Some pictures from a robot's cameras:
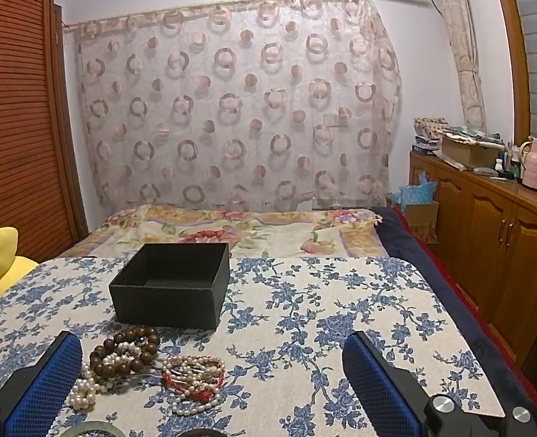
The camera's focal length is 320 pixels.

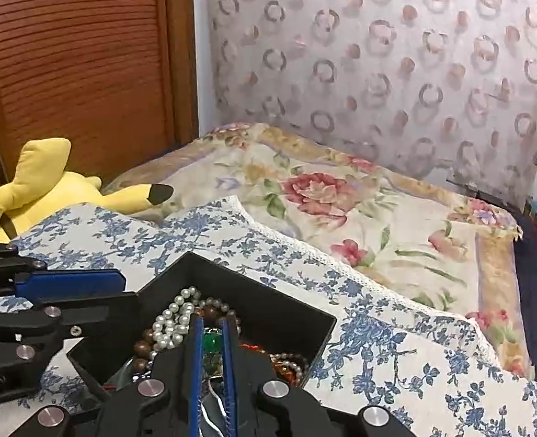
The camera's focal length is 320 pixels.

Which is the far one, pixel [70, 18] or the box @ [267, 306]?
Pixel [70, 18].
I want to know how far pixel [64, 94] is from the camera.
75.3 cm.
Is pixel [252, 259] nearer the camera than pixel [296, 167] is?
Yes.
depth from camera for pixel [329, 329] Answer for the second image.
19.3 cm.
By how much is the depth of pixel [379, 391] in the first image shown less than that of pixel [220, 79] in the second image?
200.8 cm.
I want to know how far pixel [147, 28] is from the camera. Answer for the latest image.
97.2 cm.
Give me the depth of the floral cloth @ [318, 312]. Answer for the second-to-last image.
38.9 cm.
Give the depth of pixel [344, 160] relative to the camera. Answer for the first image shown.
221.1 cm.
